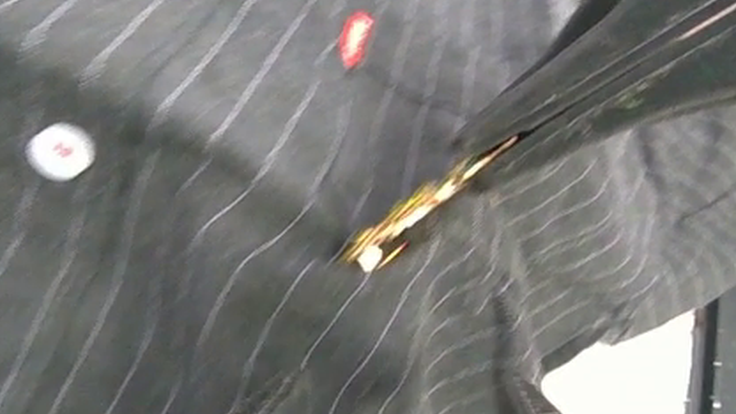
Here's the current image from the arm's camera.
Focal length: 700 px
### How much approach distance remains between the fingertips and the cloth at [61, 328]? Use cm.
2.4 cm

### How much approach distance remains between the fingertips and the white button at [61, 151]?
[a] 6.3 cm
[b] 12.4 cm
[a]

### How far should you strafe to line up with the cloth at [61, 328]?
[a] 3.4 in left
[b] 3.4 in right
[a]

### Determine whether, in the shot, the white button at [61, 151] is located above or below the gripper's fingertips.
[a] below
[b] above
[b]

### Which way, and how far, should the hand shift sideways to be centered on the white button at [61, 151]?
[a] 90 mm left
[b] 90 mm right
[a]

